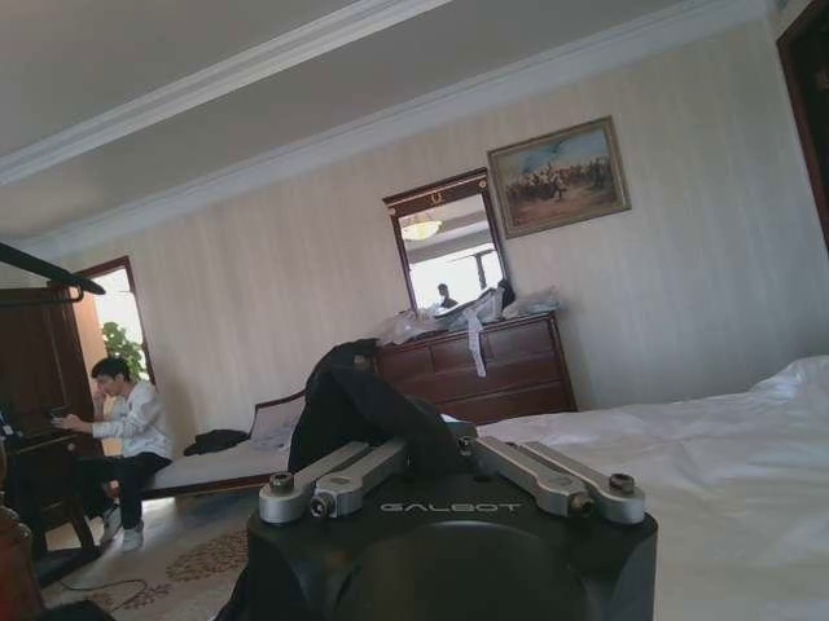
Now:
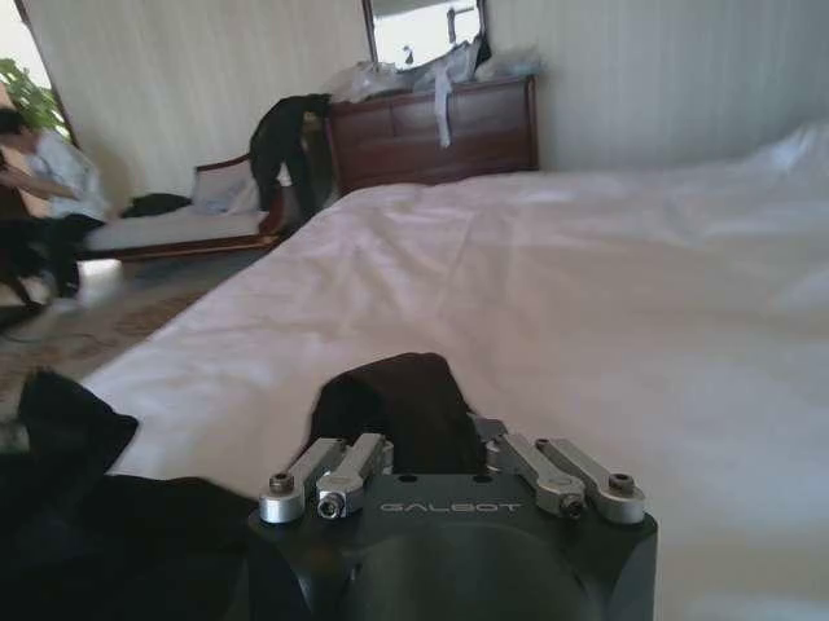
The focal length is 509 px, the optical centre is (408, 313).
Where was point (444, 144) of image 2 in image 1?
[481, 374]
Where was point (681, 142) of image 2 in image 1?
[705, 357]
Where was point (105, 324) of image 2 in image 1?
[158, 566]
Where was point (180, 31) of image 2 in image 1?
[253, 295]
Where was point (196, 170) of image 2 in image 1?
[255, 407]
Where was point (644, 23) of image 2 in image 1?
[644, 263]
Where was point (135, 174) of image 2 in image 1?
[201, 413]
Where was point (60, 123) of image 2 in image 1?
[143, 371]
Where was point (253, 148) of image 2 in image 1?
[309, 388]
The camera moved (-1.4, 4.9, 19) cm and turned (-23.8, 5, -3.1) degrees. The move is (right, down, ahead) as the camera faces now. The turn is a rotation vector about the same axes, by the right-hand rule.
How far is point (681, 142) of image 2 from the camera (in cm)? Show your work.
In image 1: (705, 357)
Lens distortion: small
Corrected for the turn = (705, 357) rotated by (23.8, -5, 3.1) degrees = (662, 158)
Shift in x = 662 - 681 = -19 px
Pixels from centre = 662 - 408 = 254 px
Depth = (focal length * move right - pixels from centre * move ahead) / shift = (509 * (-1.4) - 254 * 19) / (-19) = (-712.6 - 4826) / (-19) = -5538.6 / (-19) = 291.5 cm
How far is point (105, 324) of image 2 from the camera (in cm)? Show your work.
In image 1: (158, 566)
Lens distortion: small
Corrected for the turn = (158, 566) rotated by (23.8, -5, 3.1) degrees = (122, 328)
Shift in x = 122 - 105 = 17 px
Pixels from centre = 122 - 408 = -286 px
Depth = (focal length * move right - pixels from centre * move ahead) / shift = (509 * (-1.4) - (-286) * 19) / 17 = (-712.6 - (-5434)) / 17 = 4721.4 / 17 = 277.7 cm
